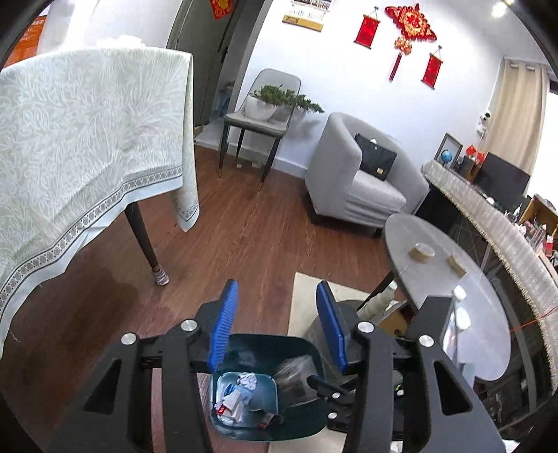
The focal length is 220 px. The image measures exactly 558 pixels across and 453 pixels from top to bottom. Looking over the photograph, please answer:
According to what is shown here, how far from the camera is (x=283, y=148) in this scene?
1710 mm

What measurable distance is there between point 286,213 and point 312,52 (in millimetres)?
1272

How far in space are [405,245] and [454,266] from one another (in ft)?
0.550

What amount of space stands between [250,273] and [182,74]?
749 millimetres

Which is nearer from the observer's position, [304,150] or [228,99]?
[304,150]

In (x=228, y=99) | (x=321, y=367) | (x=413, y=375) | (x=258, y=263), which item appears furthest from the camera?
(x=228, y=99)

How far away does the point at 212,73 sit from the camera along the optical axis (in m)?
1.928

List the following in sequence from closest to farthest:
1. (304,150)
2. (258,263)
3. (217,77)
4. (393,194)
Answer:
(258,263)
(393,194)
(304,150)
(217,77)

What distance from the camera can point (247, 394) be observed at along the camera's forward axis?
0.459 m

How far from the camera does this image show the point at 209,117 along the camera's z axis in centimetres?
236.7

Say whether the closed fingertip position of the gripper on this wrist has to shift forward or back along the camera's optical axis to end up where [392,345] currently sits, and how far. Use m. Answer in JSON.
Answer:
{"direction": "back", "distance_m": 0.069}

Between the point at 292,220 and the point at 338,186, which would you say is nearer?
the point at 338,186

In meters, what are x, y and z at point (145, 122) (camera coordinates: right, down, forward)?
(-0.219, -0.181, 0.273)

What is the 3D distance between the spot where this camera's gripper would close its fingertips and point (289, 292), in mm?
756

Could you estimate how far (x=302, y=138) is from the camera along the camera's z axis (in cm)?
163.2

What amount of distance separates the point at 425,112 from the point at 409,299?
1.814m

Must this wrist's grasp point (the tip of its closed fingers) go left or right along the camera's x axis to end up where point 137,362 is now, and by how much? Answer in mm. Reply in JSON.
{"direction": "left", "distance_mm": 49}

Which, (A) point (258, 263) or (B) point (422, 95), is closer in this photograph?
(A) point (258, 263)

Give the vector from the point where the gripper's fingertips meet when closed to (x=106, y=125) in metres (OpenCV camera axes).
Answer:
(-0.232, -0.179, 0.065)

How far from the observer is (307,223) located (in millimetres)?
1293

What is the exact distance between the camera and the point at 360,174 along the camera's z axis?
48.67 inches

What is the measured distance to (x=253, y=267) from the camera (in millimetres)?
901

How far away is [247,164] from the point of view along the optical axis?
1.700m

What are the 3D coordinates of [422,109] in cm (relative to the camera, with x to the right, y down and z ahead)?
(120.2, -100.4, 125.5)

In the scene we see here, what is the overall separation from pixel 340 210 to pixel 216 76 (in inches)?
86.79

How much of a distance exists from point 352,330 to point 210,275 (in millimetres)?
790

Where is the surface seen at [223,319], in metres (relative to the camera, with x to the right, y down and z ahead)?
(-0.024, 0.040, 0.089)
